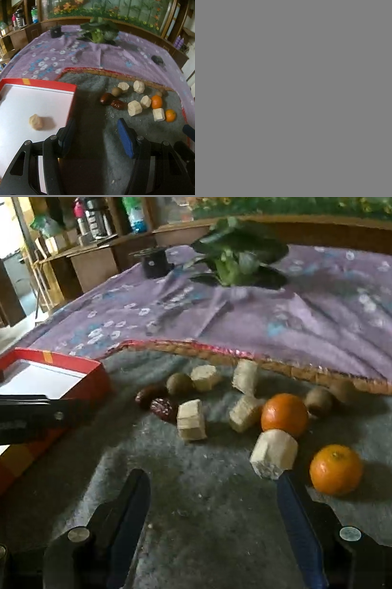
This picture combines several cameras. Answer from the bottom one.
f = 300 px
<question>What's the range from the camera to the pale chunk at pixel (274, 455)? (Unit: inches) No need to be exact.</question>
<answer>I'd say 7 in.</answer>
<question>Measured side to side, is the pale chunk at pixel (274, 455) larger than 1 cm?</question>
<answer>Yes</answer>
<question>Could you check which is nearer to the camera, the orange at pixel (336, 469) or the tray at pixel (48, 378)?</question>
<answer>The closer one is the orange.</answer>
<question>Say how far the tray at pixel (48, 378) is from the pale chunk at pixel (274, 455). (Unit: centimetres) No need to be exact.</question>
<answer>Looks like 31 cm.</answer>
